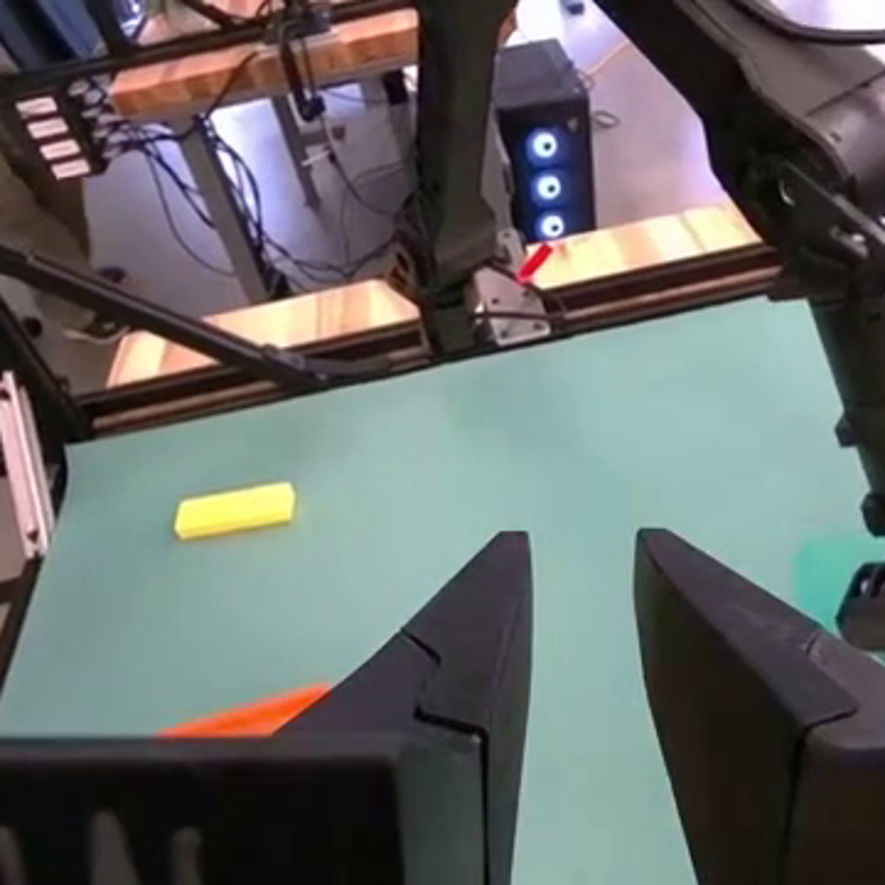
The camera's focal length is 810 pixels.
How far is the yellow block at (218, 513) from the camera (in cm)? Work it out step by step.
Real size ≈ 9.6 cm
Endpoints: (176, 521), (292, 501)
Size in the image = sqrt((292 - 176)^2 + (521 - 501)^2) = 118 px
Distance from the camera = focal length * real size / size in the image = 810 * 9.6 / 118 = 65.9 cm
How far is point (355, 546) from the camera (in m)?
0.609
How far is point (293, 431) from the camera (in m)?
0.713
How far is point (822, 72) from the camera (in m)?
0.307
